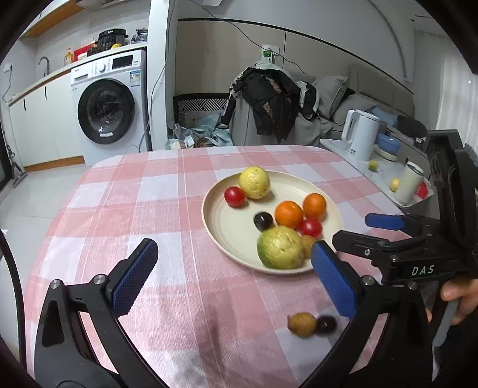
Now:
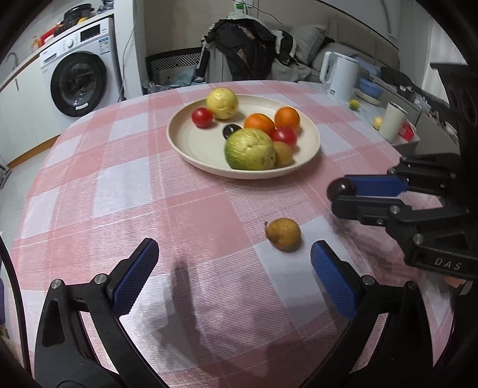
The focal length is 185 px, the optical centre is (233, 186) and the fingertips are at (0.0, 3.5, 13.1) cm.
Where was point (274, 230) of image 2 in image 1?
[295, 324]
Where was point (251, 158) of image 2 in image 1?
[283, 260]
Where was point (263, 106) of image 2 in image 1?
[292, 185]
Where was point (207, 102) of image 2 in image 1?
[240, 181]
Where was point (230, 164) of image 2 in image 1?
[262, 260]
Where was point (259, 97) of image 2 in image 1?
[288, 174]
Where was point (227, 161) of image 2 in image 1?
[260, 257]
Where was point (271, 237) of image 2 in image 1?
[291, 328]
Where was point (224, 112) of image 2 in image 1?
[257, 193]
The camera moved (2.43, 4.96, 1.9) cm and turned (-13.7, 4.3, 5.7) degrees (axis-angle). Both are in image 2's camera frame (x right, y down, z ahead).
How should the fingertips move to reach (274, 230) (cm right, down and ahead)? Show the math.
Match in image 1: (295, 324)
Lens distortion: too large to triangulate
Depth ≈ 12.9 cm
Right of the camera ≈ 3.0 cm
Down from the camera ≈ 3.2 cm
Offset = (right, down, depth) - fingertips = (3.0, 3.2, 12.9) - (0.0, 3.5, 13.1) = (3.0, -0.3, -0.2) cm
If I closed now, would that point be between the fingertips? maybe
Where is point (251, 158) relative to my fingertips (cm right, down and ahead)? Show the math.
Match in image 1: (283, 260)
Lens distortion: too large to triangulate
Depth ≈ 15.6 cm
Right of the camera = (x - centre x) * depth / focal length = (251 - 233) * 15.6 / 185 = 1.5 cm
Down from the camera = (y - centre y) * depth / focal length = (158 - 186) * 15.6 / 185 = -2.4 cm
Offset = (right, down, depth) - fingertips = (1.5, -2.4, 15.6) - (0.0, 3.5, 13.1) = (1.5, -5.9, 2.5) cm
If I closed now, would that point be between the fingertips? no
